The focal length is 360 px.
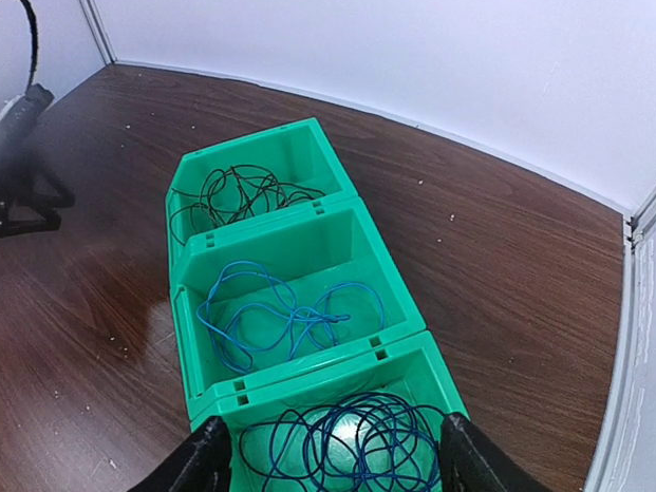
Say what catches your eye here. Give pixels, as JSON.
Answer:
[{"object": "loose bright blue cable", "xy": [283, 316]}]

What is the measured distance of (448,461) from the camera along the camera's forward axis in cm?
8.5

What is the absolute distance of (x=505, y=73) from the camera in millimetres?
360

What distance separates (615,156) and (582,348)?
0.831 feet

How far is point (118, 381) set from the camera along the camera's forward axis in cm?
28.1

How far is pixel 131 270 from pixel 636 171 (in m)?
0.624

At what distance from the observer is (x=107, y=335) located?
0.309m

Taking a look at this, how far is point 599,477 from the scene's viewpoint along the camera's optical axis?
0.203 metres

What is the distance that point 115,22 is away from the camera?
0.637 m

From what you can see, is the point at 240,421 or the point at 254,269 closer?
the point at 240,421

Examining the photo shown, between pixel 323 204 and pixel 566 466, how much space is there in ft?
1.003

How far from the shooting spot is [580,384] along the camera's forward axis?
0.831ft

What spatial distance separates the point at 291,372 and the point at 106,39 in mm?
960

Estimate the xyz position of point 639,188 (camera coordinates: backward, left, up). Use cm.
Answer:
(-34.6, -41.4, 7.6)

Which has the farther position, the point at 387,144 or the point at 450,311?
the point at 387,144

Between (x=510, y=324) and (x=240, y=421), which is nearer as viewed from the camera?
(x=240, y=421)

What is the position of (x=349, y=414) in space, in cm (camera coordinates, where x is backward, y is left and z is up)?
(-25.9, -1.6, -13.2)

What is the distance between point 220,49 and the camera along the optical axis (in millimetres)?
563
